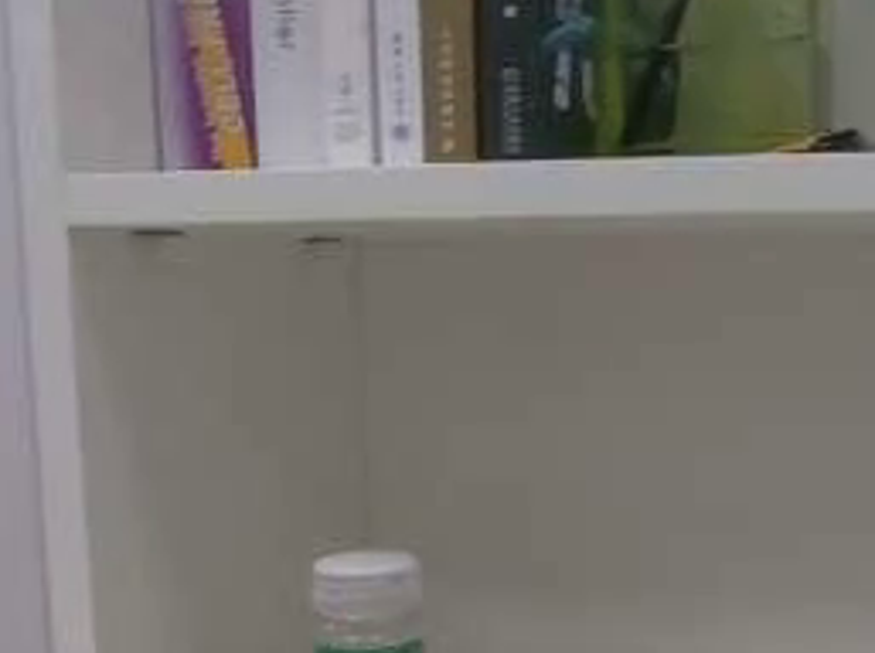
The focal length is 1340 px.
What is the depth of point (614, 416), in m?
0.686
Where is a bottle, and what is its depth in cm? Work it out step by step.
Position in the image: (713, 62)
Opposite edges: (600, 15), (825, 15)
Apparent span = 825 - 600 = 225 px
Physical span ≈ 8.9 cm
Distance = focal length × physical span / apparent span = 1340 × 8.9 / 225 = 53.0 cm
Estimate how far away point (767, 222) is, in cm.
42.6
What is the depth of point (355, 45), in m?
0.496
